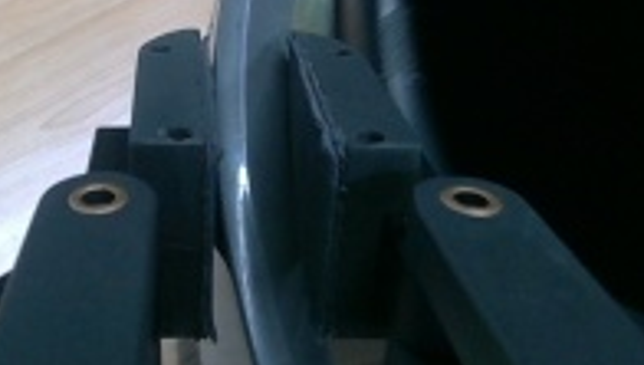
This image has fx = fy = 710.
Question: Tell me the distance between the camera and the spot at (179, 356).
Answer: 36.0 cm.

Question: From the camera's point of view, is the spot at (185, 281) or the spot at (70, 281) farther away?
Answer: The spot at (185, 281).

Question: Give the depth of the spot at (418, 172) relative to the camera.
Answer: 8.5 cm.

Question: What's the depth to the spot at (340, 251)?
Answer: 8.6 cm.

